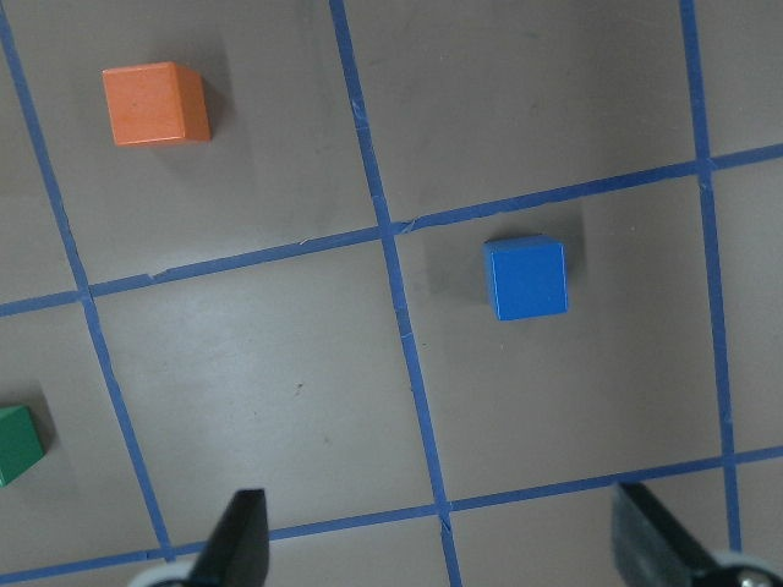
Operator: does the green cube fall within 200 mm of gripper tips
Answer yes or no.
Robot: no
